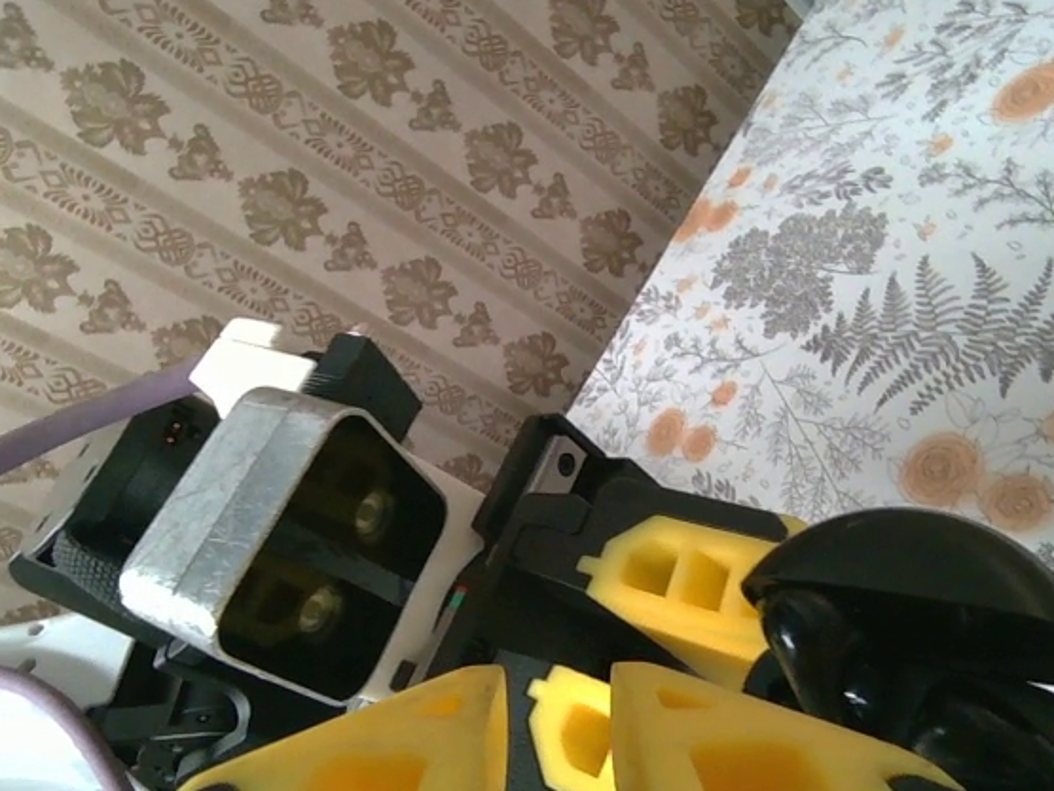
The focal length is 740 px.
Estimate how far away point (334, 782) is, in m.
0.070
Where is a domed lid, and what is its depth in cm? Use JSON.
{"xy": [943, 590], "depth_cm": 9.3}
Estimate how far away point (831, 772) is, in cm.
6.4
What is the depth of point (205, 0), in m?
0.555
